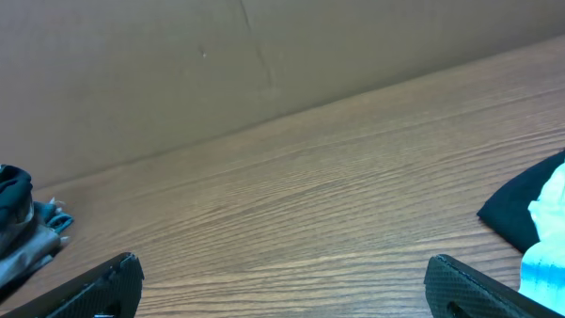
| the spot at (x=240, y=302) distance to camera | 12 in |
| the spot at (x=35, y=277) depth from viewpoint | 18 in |
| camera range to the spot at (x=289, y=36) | 21 in |
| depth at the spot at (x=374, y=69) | 23 in |
